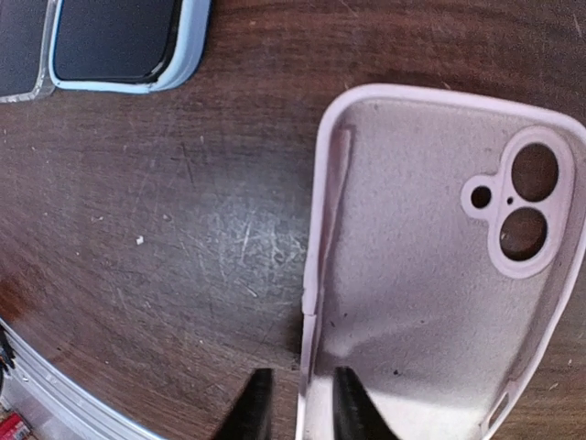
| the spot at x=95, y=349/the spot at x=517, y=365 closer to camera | spot at x=517, y=365 |
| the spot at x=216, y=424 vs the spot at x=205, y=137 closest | spot at x=205, y=137 |
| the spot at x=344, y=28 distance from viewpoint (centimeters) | 7.2 |
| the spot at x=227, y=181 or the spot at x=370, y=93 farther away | spot at x=227, y=181 |
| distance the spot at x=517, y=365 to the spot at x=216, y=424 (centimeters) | 14.4 |
